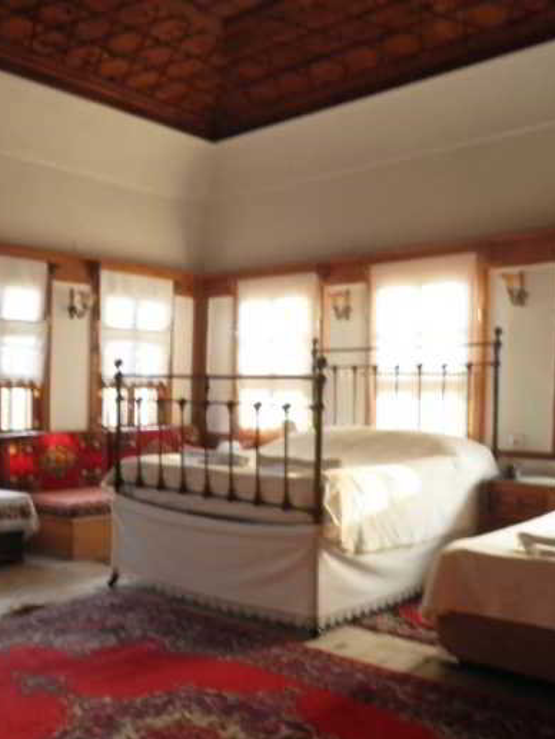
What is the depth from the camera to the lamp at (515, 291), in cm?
526.4
